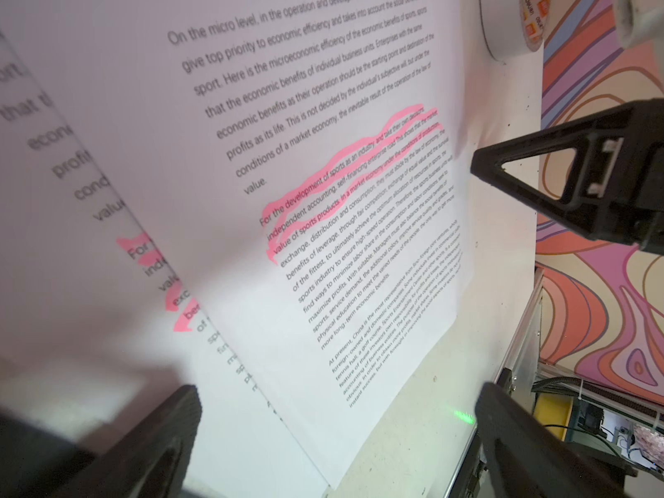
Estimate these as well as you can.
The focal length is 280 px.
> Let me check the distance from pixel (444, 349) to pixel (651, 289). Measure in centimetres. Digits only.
42.6
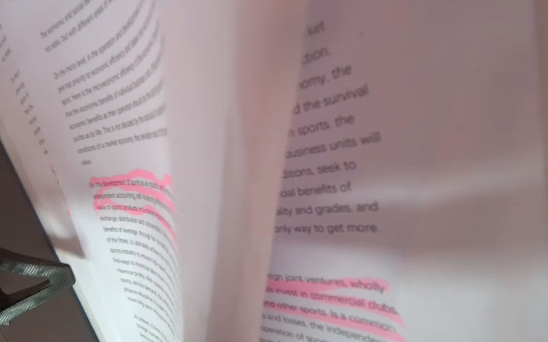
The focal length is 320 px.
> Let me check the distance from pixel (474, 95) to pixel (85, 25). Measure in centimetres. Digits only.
14.3
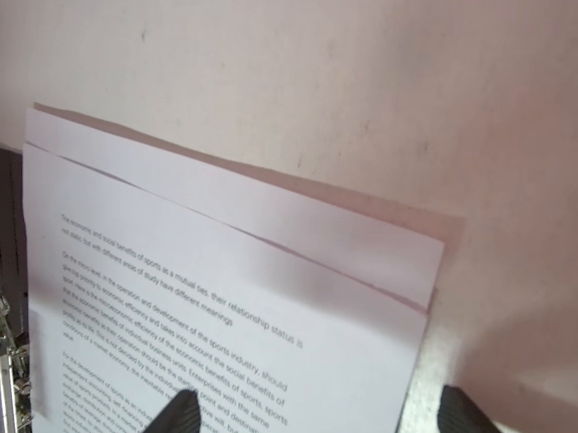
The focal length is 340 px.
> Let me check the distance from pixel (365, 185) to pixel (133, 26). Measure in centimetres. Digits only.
11.0
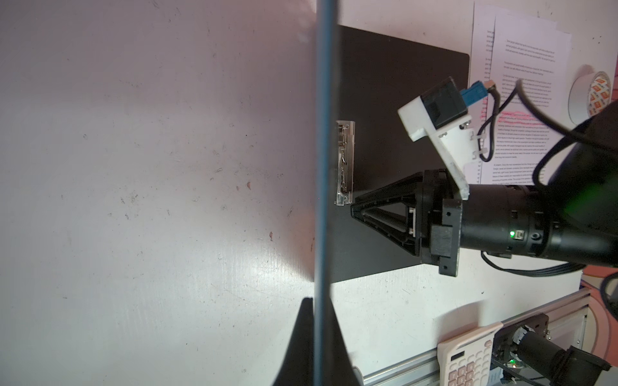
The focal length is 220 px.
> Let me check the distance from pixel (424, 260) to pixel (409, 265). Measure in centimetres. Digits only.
16.8
